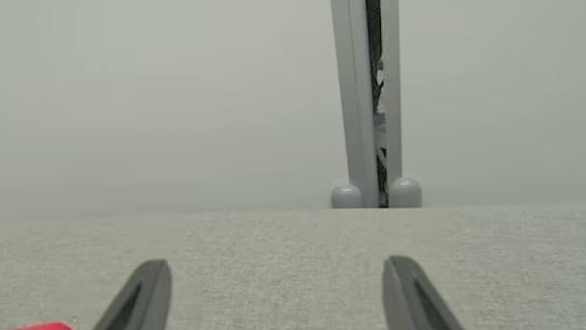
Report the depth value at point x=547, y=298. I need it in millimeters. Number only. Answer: 254
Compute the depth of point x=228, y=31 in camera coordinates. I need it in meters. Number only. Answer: 0.601
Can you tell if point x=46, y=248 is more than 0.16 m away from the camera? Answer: yes
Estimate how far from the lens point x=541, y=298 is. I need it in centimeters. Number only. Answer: 25.5
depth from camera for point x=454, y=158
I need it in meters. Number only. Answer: 0.638
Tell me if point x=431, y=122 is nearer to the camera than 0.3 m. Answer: no
